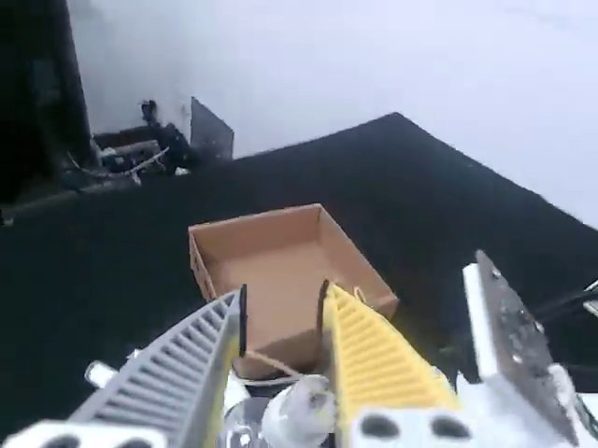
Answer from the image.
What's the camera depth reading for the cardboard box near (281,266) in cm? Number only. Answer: 49.2
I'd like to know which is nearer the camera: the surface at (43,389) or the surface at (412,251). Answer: surface at (43,389)
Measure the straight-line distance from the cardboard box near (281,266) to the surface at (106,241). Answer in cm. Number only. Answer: 20.7
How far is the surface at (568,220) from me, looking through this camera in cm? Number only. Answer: 60.6
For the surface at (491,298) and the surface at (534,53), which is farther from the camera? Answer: surface at (534,53)
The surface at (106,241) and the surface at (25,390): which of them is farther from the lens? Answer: surface at (106,241)
